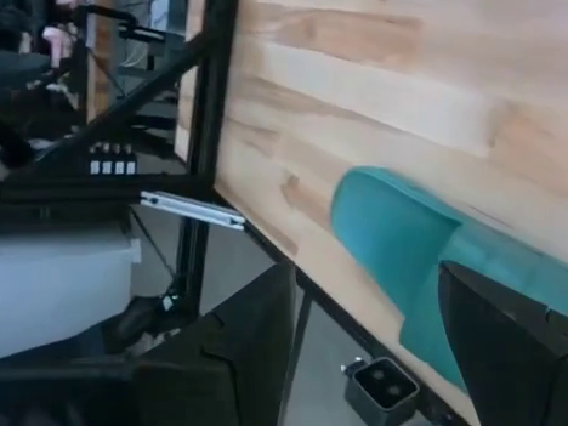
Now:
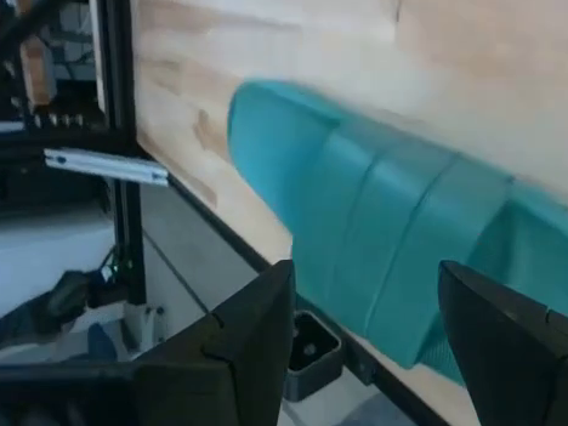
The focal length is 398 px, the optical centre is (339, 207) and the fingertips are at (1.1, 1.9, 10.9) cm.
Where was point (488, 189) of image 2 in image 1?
out of view
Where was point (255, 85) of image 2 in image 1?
[367, 175]
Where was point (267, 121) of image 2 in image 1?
[376, 205]
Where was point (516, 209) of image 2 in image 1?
out of view
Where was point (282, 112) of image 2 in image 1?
[393, 200]
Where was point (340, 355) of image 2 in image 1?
[416, 397]
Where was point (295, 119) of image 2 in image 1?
[406, 208]
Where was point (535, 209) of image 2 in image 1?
out of view
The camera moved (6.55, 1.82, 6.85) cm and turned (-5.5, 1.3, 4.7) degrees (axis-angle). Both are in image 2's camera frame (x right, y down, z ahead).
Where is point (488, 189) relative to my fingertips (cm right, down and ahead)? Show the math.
Match in image 1: out of view, so can't triangulate
Estimated depth ≈ 14.9 cm
Right of the camera = (x - centre x) · depth / focal length = (488 - 339) · 14.9 / 398 = 5.6 cm
Down from the camera = (y - centre y) · depth / focal length = (189 - 207) · 14.9 / 398 = -0.7 cm
Offset = (right, down, depth) - fingertips = (5.6, -0.7, 14.9) - (1.1, 1.9, 10.9) = (4.5, -2.6, 4.0) cm
Would the fingertips close on that exact spot? no
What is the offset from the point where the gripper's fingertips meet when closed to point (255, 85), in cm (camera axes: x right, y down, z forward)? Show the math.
Match in image 1: (367, 175)
Lens distortion: small
With the camera's turn undone = (367, 175) rotated by (5.5, -1.3, -4.7) degrees = (354, 134)
Parallax in x = 354 - 255 = 99 px
Pixels from centre = 354 - 339 = 15 px
Depth = (focal length · move right - pixels from centre · move ahead) / parallax = (398 · 6.55 - 15 · 6.85) / 99 = (2606.9 - 102.75) / 99 = 2504.15 / 99 = 25.3 cm
Right of the camera = (x - centre x) · depth / focal length = (255 - 339) · 25.3 / 398 = -5.3 cm
Down from the camera = (y - centre y) · depth / focal length = (85 - 207) · 25.3 / 398 = -7.8 cm
Offset = (right, down, depth) - fingertips = (-5.3, -7.8, 25.3) - (1.1, 1.9, 10.9) = (-6.4, -9.7, 14.4) cm
Would the fingertips close on that exact spot? no
